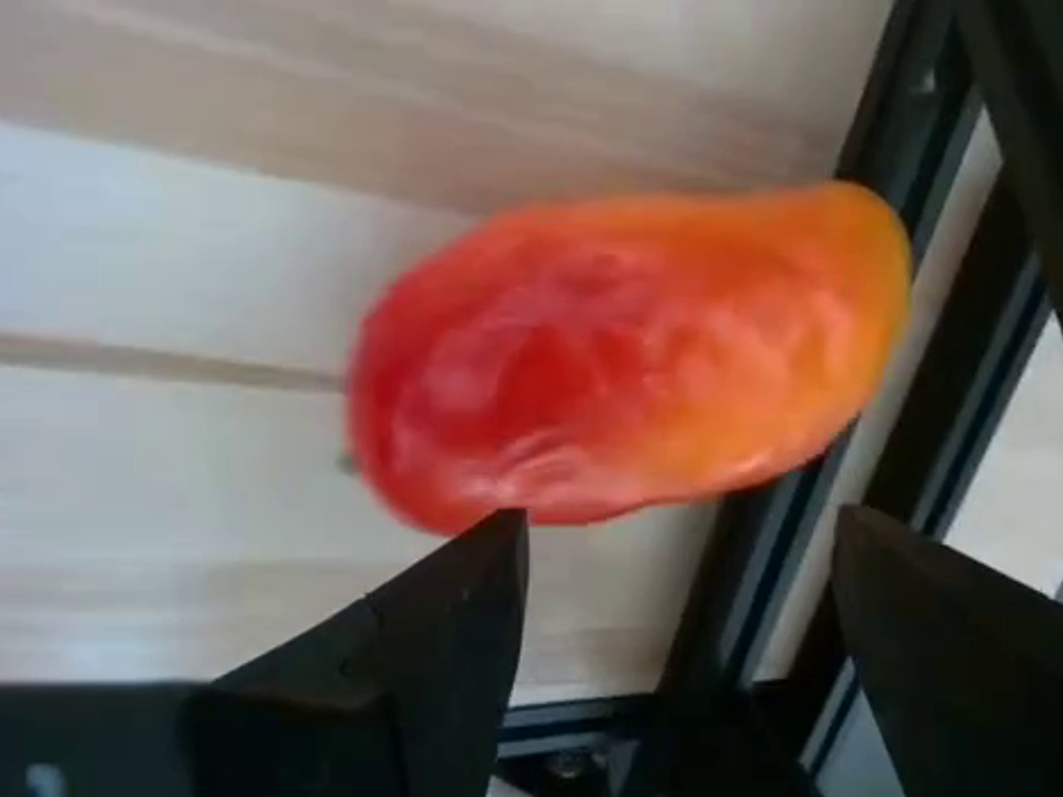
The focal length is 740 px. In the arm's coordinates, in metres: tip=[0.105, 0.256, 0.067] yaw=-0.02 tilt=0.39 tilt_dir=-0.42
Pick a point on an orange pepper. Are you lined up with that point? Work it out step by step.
Orange pepper: at (714, 305)
Where the gripper would land: (536, 324)
Gap right in the picture ~ 0.022 m
Gap up in the picture ~ 0.019 m
Picture right, in the arm's axes = (cos(yaw), sin(yaw)) = (cos(-0.02), sin(-0.02)) = (1.000, -0.020)
Picture up, in the arm's axes = (-sin(yaw), cos(yaw)) = (0.020, 1.000)
Move = gap right * picture right + gap up * picture up = 0.022 * (1.000, -0.020) + 0.019 * (0.020, 1.000) = (0.022, 0.019) m
Goal = tip + move = (0.105, 0.256) + (0.022, 0.019) = (0.127, 0.275) m
Distance to move = sqrt(0.022**2 + 0.019**2) = 0.029 m
Lined up (within 0.02 m)? 0.029 >= 0.02, so no
